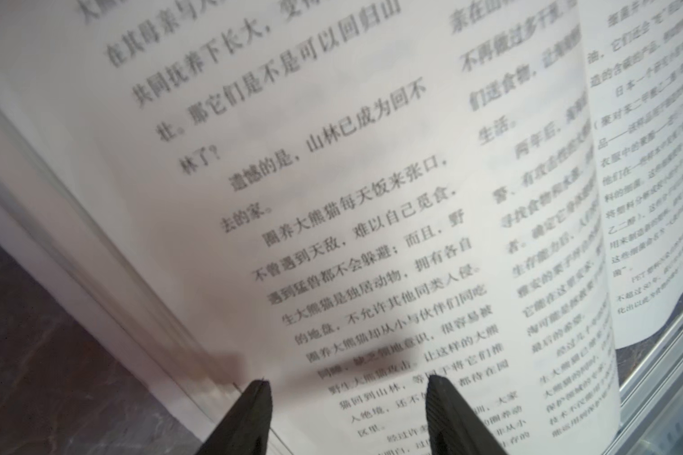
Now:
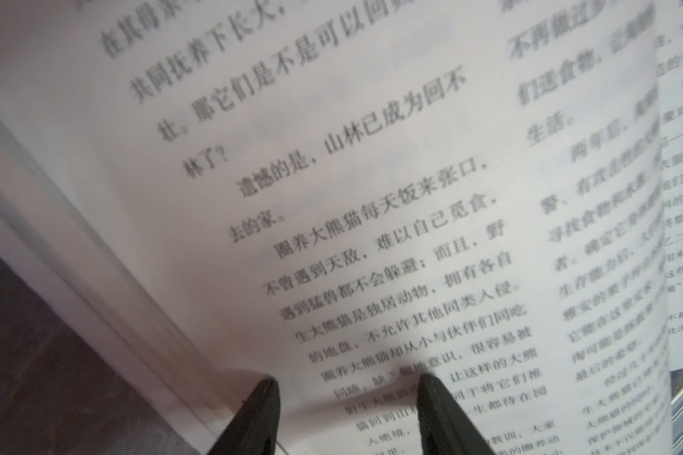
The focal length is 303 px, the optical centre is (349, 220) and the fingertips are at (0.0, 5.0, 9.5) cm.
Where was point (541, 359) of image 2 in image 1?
[501, 334]
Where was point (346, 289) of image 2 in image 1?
[328, 274]
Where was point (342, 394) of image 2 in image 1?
[325, 374]
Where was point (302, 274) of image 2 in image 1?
[288, 261]
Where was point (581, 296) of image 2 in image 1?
[531, 275]
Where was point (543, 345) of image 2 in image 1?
[502, 321]
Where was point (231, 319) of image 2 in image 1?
[224, 305]
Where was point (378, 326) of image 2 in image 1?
[357, 308]
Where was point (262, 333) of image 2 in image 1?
[251, 317]
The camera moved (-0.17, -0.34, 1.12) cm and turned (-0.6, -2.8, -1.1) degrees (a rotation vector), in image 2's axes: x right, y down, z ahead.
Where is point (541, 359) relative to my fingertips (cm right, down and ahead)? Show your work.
Match in image 1: (501, 334)
Lens distortion: small
With the camera's turn undone = (501, 334) rotated by (0.6, 2.8, 1.1) degrees = (517, 336)
Shift in x = 517 - 541 = -24 px
Pixels from centre = 517 - 349 = 168 px
Depth = (focal length * move right - pixels from centre * move ahead) / shift = (303 * (-0.17) - 168 * 1.12) / (-24) = (-51.51 - 188.16) / (-24) = -239.67 / (-24) = 10.0 cm
Right of the camera ≈ 6.4 cm
Down from the camera ≈ 4.3 cm
From the fingertips = (right, down, depth) - fingertips = (6.4, 4.3, 10.0) - (0.0, 5.0, 9.5) = (6.4, -0.7, 0.5) cm
Between the fingers? no
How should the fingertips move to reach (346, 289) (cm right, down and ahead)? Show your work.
Match in image 1: (328, 274)
Lens distortion: small
With the camera's turn undone = (328, 274) rotated by (0.6, 2.8, 1.1) degrees = (342, 270)
Shift in y = 270 - 289 = -19 px
Pixels from centre = 270 - 220 = 50 px
Depth = (focal length * move down - pixels from centre * move ahead) / shift = (303 * (-0.34) - 50 * 1.12) / (-19) = (-103.02 - 56) / (-19) = -159.02 / (-19) = 8.4 cm
Right of the camera = (x - centre x) * depth / focal length = (346 - 349) * 8.4 / 303 = -0.1 cm
Down from the camera = (y - centre y) * depth / focal length = (289 - 220) * 8.4 / 303 = 1.9 cm
From the fingertips = (right, down, depth) - fingertips = (-0.1, 1.9, 8.4) - (0.0, 5.0, 9.5) = (-0.1, -3.1, -1.1) cm
Between the fingers? no
